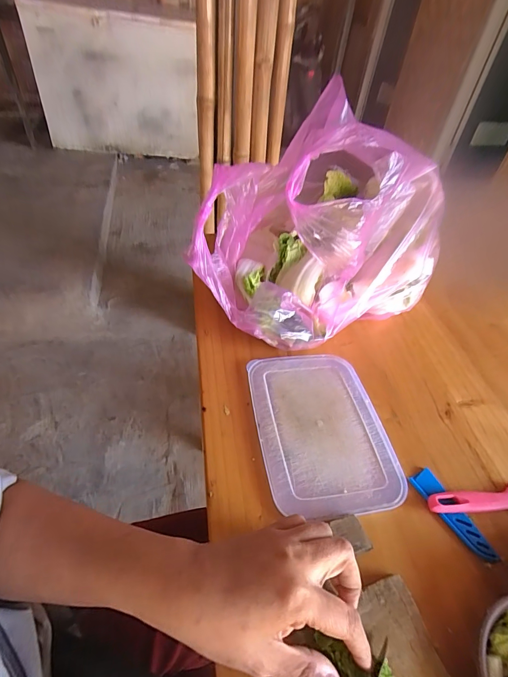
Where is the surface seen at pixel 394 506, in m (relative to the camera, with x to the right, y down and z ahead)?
(0.131, 0.158, 0.330)

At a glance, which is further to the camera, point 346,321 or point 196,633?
point 346,321

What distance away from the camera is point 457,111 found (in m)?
2.236

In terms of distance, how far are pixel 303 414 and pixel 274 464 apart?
0.070 m

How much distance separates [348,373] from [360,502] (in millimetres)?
158

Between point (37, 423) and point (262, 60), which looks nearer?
point (262, 60)

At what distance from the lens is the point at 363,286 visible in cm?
46.6

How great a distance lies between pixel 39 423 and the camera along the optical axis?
46.48 inches

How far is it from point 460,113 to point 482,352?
2.461 m

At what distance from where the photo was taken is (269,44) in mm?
795

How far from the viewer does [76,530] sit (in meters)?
0.273

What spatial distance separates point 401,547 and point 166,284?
1598 millimetres

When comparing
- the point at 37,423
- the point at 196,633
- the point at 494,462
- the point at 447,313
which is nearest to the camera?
the point at 196,633

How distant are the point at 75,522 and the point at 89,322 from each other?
1.387 metres

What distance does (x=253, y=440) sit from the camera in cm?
36.9

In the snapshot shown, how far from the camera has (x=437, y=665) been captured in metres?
0.247

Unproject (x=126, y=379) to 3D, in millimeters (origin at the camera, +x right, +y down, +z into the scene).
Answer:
(-495, 158, 1368)

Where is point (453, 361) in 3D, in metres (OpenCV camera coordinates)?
(0.274, 0.032, 0.485)

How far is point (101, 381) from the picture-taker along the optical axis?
1.345 m

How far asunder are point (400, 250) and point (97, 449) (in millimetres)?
1094

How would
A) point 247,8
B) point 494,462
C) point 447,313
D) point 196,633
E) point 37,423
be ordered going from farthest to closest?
point 37,423 > point 247,8 > point 447,313 > point 494,462 > point 196,633

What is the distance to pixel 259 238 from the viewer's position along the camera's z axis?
620 millimetres

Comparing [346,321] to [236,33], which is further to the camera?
[236,33]
